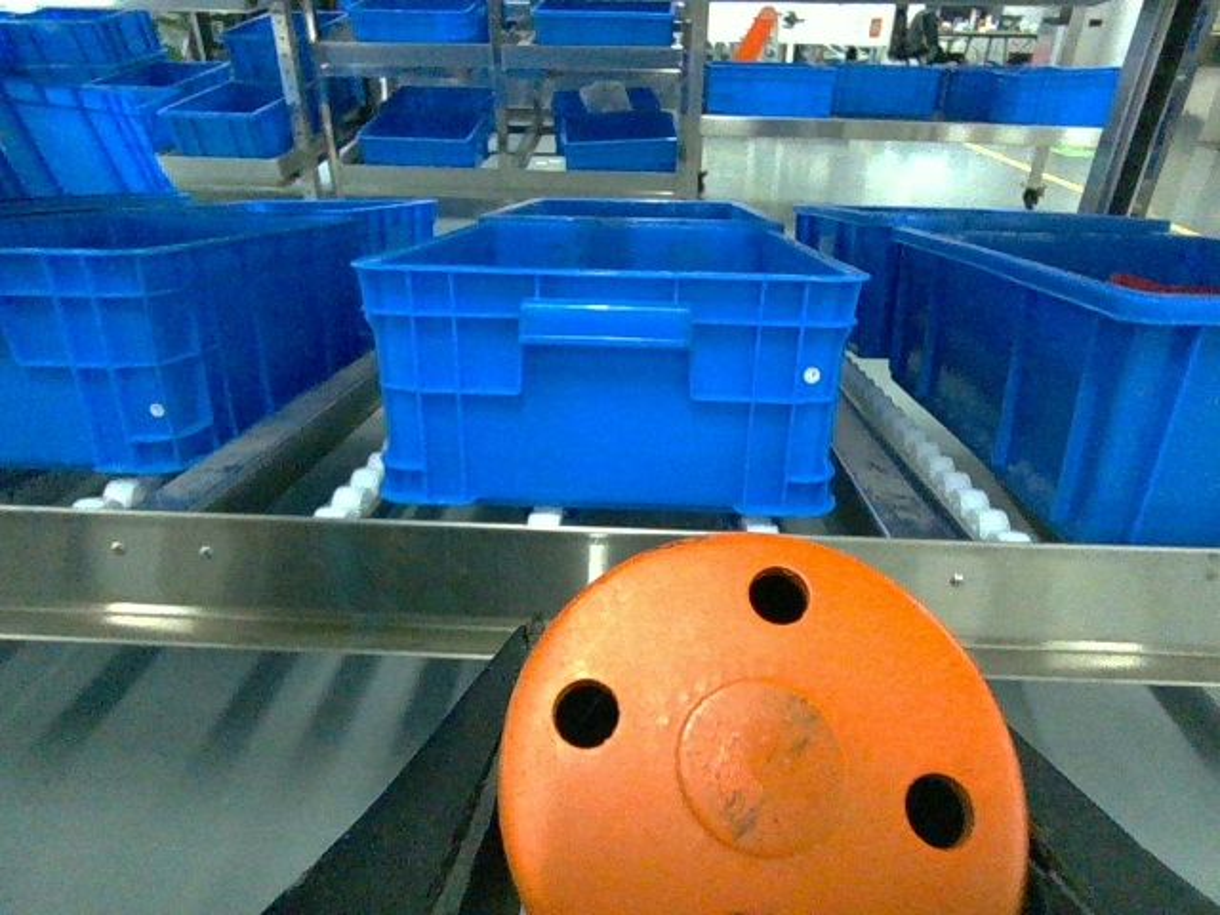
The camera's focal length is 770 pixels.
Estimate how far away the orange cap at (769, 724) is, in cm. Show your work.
Real span ≈ 4.4 cm
Opposite edges: (506, 724), (1003, 724)
Span in the image = 1003 - 506 = 497 px
Depth = focal length · real span / span in the image = 770 · 4.4 / 497 = 6.8 cm
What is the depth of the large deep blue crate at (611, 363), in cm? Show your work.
Real span ≈ 29.0 cm
Opposite edges: (378, 355), (838, 371)
Span in the image = √((838 - 378)² + (371 - 355)²) = 460 px
Depth = focal length · real span / span in the image = 770 · 29.0 / 460 = 48.5 cm
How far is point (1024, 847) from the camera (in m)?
0.063
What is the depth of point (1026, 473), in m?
0.564
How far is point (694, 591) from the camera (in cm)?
7.0
